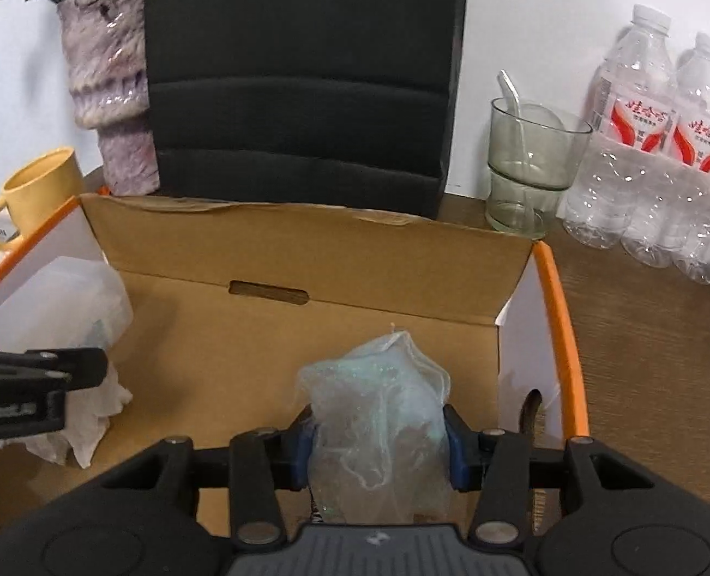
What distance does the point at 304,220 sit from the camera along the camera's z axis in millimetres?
229

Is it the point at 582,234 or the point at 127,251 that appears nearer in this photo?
the point at 127,251

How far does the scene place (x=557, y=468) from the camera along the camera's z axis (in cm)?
8.0

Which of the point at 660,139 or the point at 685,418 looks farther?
the point at 660,139

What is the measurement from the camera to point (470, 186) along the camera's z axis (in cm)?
38.8

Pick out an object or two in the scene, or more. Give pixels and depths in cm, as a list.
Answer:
- crumpled pale-green plastic bag [379, 416]: 11.8 cm
- case [57, 301]: 16.5 cm
- box [324, 252]: 24.0 cm
- spoon [510, 90]: 31.4 cm
- crumpled white tissue [84, 416]: 17.4 cm

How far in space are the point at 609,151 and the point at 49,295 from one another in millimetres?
392

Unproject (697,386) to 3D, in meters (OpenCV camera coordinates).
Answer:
(0.245, 0.066, 0.207)

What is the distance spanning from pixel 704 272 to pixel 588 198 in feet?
0.537

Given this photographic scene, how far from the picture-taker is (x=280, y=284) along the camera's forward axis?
10.51 inches

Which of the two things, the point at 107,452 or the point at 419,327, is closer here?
the point at 107,452

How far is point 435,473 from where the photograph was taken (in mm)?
111

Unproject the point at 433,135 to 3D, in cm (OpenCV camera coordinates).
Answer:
(5.1, -10.2, 25.4)

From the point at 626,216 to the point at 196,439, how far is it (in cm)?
37.9

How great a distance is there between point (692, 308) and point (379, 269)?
0.942ft

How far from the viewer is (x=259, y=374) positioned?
0.226m

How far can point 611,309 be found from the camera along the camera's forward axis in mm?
267

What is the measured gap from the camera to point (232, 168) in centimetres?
32.1
